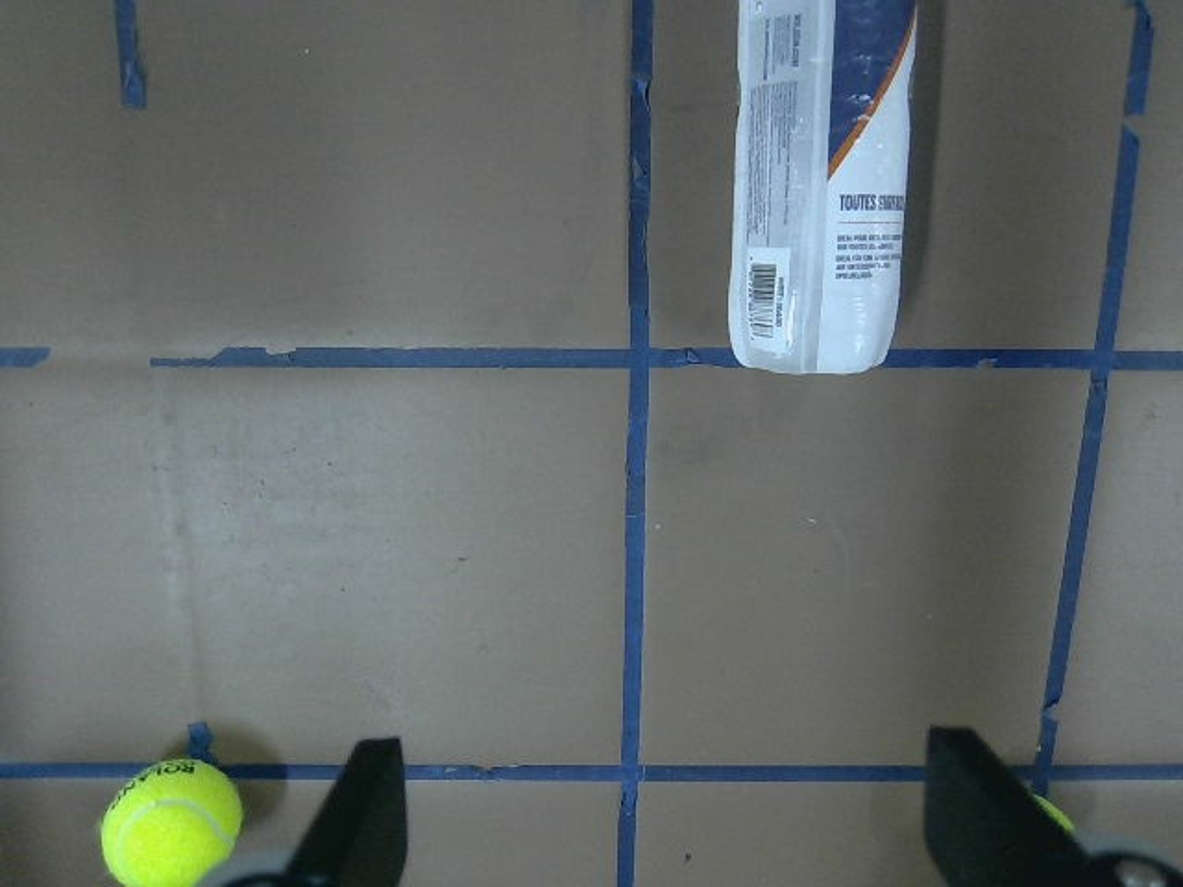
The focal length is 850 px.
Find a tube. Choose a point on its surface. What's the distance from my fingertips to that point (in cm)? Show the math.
Where the fingertips would meet: pixel (660, 759), depth ≈ 16.0 cm
Tube: pixel (823, 185), depth ≈ 34.9 cm
Ahead = object depth - fingertip depth = 34.9 - 16.0 = 18.9 cm
Right of the fingertips ≈ 7.9 cm
Down from the fingertips ≈ -16.3 cm
Distance = √(ahead² + right² + down²) = √(18.9² + 7.9² + (-16.3)²) = 26.2 cm
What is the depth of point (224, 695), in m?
0.48
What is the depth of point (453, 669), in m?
0.48
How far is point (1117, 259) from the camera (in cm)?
42.8
